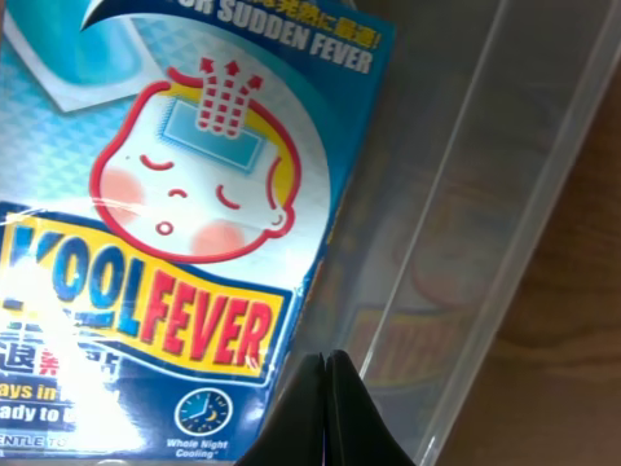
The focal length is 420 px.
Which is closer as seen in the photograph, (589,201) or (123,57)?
(123,57)

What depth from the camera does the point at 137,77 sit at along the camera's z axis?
0.114m

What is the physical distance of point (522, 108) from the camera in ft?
0.623

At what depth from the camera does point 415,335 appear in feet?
0.715

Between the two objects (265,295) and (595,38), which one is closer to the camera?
(265,295)

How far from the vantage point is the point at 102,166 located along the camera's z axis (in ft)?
0.390

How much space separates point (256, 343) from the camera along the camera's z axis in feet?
0.497

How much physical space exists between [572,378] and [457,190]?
167mm

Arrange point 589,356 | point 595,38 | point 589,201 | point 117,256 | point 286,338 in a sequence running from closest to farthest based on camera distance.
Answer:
point 117,256 → point 286,338 → point 595,38 → point 589,201 → point 589,356

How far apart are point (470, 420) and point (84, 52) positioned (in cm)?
26.5

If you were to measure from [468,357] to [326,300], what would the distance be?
0.098m

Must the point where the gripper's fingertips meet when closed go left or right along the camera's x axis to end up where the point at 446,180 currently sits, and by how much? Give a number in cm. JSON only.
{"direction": "right", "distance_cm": 6.0}

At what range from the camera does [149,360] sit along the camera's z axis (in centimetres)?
14.2

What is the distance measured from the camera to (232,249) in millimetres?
138

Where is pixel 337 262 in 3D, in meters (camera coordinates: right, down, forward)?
(0.012, 0.013, 0.191)

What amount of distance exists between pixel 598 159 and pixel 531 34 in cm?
8.0

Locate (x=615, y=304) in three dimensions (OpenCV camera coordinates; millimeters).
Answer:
(189, 45, 253)

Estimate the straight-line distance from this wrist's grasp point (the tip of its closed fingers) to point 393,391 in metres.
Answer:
0.148

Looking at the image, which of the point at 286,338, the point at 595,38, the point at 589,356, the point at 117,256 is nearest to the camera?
the point at 117,256

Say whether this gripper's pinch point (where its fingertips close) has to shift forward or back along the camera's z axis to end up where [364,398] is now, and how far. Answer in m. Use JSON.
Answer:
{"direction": "back", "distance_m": 0.025}

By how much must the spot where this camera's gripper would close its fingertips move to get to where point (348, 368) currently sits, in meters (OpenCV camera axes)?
(0.005, -0.008, -0.012)

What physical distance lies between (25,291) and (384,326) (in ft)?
0.497

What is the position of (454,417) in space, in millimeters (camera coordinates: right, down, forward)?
(86, 110, 247)

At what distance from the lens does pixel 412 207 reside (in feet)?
0.630

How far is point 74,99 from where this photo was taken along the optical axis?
112 mm

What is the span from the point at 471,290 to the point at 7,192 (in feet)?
0.657

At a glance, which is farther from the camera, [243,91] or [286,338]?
[286,338]
